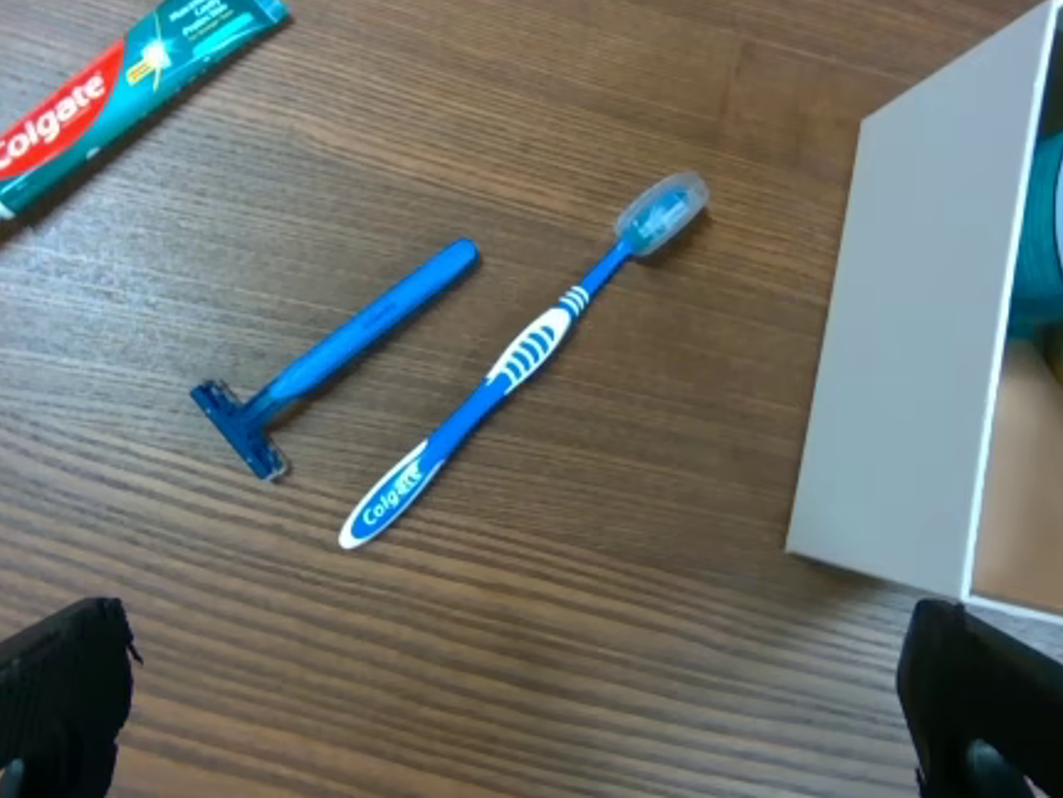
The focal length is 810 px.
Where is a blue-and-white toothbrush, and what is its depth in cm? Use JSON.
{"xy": [671, 203], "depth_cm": 30.2}
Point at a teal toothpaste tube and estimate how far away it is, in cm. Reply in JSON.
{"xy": [218, 11], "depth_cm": 29.2}
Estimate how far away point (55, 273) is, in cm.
28.2
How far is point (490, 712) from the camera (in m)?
0.292
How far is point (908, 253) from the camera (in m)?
0.279
